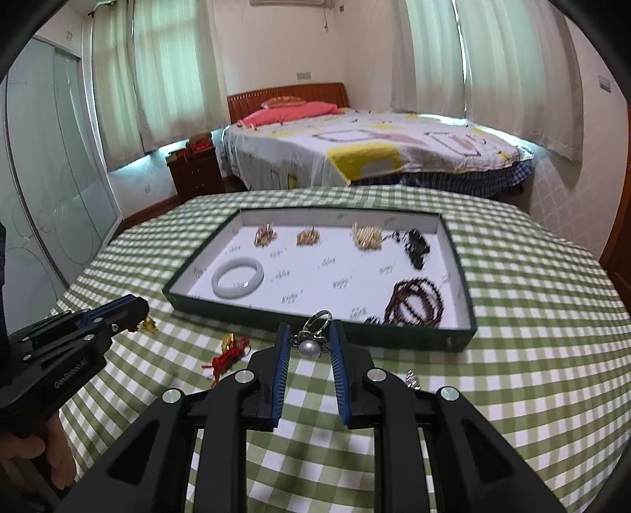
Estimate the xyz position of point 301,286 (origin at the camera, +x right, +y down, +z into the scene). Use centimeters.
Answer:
(-0.8, 1.7, 27.7)

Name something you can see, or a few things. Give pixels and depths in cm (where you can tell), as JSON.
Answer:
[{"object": "silver brooch", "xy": [412, 379]}, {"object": "pearl", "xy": [309, 348], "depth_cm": 11.5}, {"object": "gold charm", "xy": [228, 351], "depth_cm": 20.6}, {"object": "pale bangle", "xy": [238, 277]}]

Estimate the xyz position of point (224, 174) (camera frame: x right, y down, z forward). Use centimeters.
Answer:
(-88.4, -100.9, 228.3)

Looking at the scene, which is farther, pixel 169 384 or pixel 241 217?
pixel 241 217

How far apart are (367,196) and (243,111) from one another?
7.296ft

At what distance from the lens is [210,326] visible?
247 mm

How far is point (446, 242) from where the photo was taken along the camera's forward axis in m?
0.28

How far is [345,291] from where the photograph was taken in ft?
0.86

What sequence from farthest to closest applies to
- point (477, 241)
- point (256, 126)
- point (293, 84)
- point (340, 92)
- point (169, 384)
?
point (340, 92) > point (293, 84) > point (256, 126) > point (477, 241) > point (169, 384)

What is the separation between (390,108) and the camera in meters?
1.85

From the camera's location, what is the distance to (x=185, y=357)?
0.21 metres

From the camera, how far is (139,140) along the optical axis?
161.7cm

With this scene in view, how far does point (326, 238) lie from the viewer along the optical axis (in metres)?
0.35

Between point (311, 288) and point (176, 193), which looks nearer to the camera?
point (311, 288)

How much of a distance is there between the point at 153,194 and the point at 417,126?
2453mm

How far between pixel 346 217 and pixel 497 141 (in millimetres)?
1308

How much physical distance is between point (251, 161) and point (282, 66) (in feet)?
5.83

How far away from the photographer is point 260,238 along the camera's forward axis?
0.36 metres
